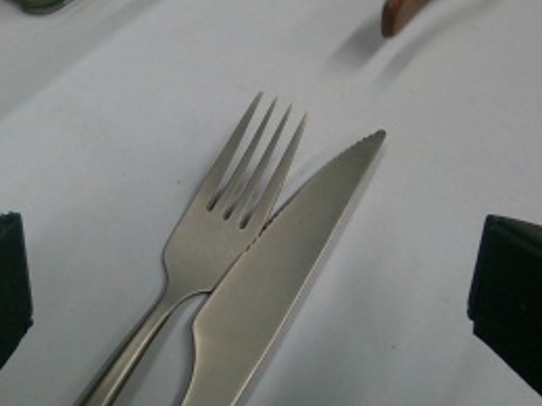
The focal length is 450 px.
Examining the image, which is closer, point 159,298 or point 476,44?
point 159,298

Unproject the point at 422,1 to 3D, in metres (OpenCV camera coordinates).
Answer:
(0.068, -0.092, 0.216)

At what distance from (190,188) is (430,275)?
7.8cm

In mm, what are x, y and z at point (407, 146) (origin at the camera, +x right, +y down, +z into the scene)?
(49, -21, 173)

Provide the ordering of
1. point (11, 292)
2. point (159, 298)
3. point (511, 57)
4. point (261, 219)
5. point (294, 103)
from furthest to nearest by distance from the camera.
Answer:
point (511, 57) → point (294, 103) → point (261, 219) → point (159, 298) → point (11, 292)

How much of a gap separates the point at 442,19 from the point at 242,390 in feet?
0.64

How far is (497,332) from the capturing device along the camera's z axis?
8.4 centimetres

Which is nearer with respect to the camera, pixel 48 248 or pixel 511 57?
pixel 48 248

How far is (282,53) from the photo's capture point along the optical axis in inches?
7.53

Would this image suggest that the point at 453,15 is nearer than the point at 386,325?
No

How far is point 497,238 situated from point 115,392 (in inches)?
3.50

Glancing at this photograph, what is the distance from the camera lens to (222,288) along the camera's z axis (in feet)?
0.41

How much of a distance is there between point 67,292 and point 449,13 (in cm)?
21.2

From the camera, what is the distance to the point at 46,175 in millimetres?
138

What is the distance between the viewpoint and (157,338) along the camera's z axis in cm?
11.6

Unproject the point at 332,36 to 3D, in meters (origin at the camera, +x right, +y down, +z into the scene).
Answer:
(0.026, -0.073, 0.203)

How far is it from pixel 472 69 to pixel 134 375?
18.3cm

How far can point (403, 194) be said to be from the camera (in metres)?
0.16

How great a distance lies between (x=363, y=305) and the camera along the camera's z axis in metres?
0.13

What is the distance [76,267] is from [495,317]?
102mm

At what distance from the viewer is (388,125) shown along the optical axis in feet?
0.58

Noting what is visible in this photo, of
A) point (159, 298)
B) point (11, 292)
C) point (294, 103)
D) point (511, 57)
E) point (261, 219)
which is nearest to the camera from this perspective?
point (11, 292)

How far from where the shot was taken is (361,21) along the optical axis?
213mm
